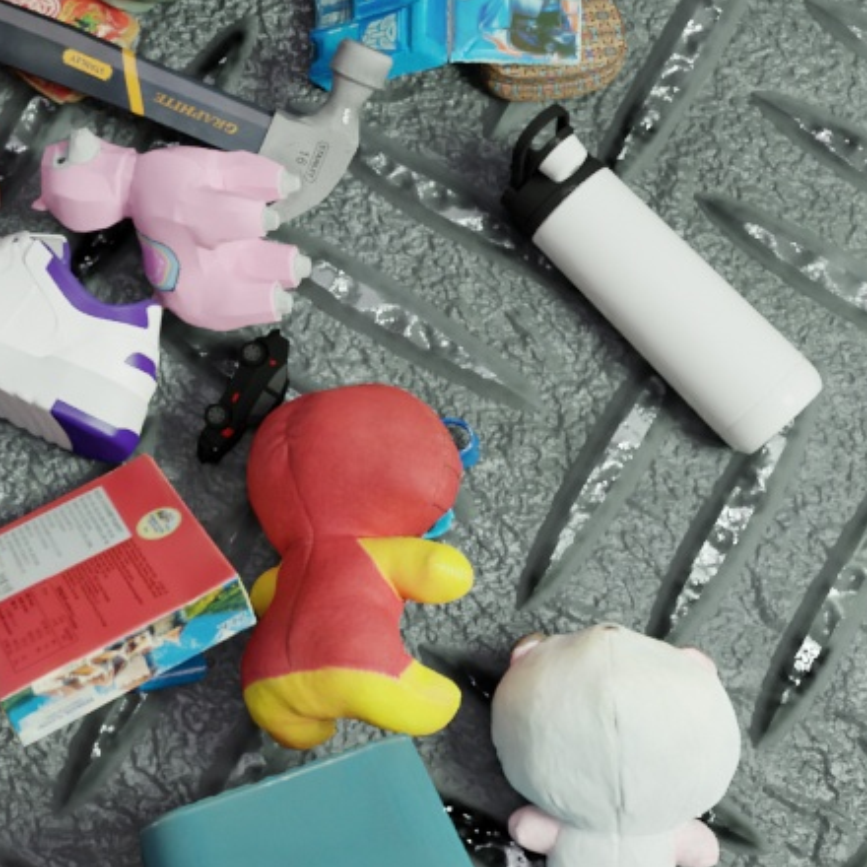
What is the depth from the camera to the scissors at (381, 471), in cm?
110.3
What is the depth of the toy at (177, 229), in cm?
107.5
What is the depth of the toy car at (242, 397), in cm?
108.5
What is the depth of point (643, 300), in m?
1.058
